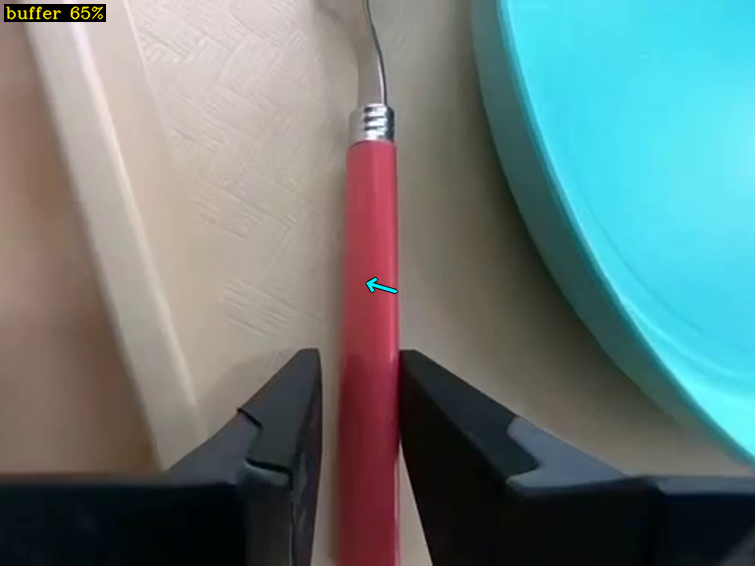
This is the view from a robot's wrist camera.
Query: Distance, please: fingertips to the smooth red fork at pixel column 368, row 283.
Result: 2.1 centimetres
